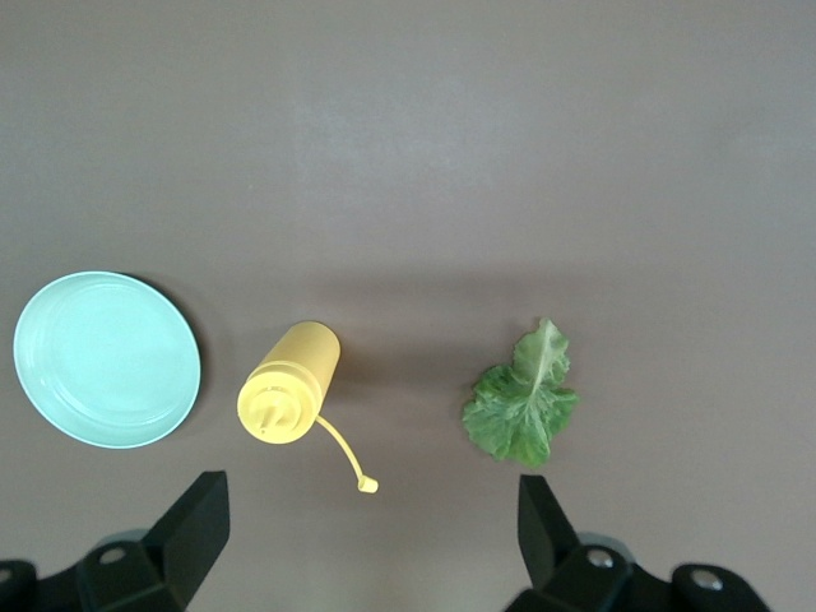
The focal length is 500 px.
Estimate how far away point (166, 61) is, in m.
0.486
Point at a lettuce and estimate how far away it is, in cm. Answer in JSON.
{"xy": [523, 407], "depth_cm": 54.2}
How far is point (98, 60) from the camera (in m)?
0.486
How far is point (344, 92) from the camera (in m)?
0.492
